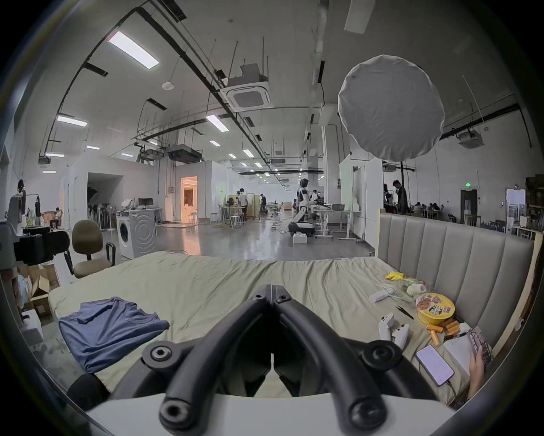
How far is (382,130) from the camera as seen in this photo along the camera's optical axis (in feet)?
2.941

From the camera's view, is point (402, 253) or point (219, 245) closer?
point (402, 253)

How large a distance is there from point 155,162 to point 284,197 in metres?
6.677

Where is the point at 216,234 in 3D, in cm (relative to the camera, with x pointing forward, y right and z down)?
(470.0, -170.2, 48.1)

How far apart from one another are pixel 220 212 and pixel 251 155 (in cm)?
315.5

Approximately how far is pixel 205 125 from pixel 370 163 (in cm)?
699.0

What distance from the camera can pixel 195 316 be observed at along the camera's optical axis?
0.494 meters

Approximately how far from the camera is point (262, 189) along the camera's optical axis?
7.525 metres

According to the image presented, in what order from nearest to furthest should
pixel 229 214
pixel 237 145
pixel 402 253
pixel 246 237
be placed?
pixel 402 253
pixel 246 237
pixel 229 214
pixel 237 145

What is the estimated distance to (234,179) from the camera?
7631 mm

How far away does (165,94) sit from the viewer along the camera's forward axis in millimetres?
3875

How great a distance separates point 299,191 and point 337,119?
396.6 cm

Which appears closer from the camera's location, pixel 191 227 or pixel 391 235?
pixel 391 235

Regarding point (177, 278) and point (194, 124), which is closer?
point (177, 278)

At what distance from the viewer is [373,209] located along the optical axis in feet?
8.911

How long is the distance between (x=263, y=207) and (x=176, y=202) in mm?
4324

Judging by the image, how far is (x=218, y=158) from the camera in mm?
7542

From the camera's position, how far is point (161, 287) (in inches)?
25.89

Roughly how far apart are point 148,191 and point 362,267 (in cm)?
831.4

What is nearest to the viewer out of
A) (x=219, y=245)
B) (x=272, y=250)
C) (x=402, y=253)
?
(x=402, y=253)

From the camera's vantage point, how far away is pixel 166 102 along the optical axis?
4.355 m

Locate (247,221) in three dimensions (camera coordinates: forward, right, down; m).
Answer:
(7.212, -1.129, 0.150)

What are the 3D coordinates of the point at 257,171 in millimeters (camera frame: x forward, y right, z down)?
(7511, -710, -2240)
